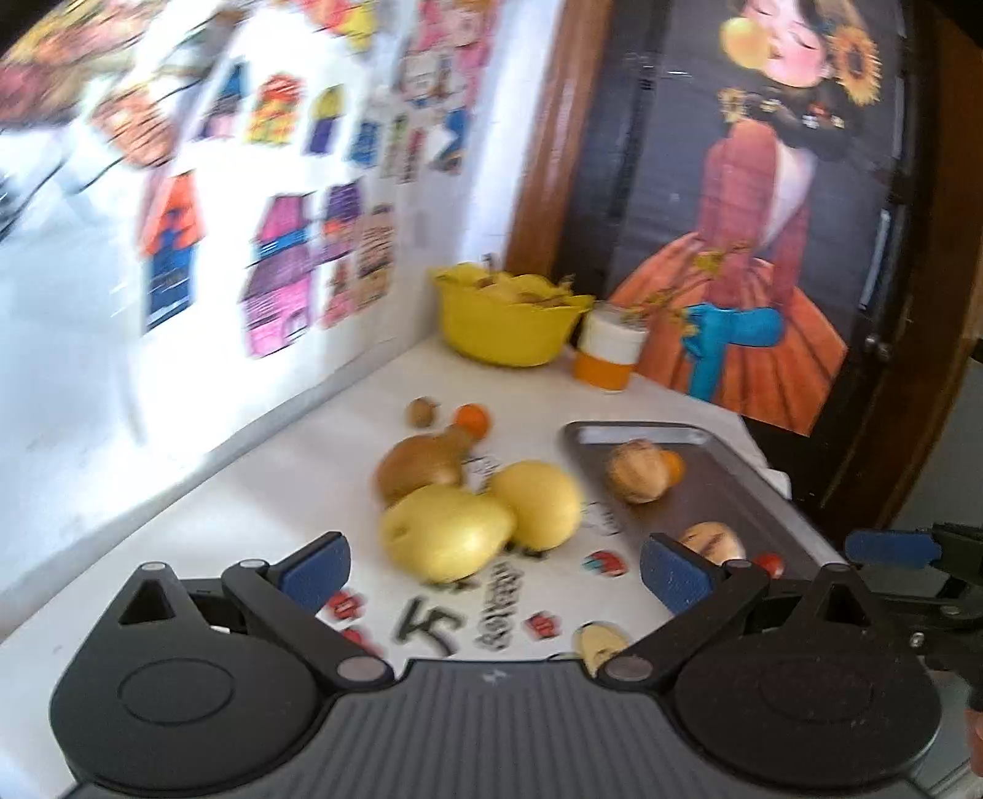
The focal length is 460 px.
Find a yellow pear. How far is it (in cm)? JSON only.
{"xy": [442, 533], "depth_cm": 22.2}
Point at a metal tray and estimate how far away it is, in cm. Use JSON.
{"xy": [725, 489], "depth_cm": 41.0}
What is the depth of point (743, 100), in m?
0.64
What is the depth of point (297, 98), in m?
0.20
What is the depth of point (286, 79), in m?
0.19
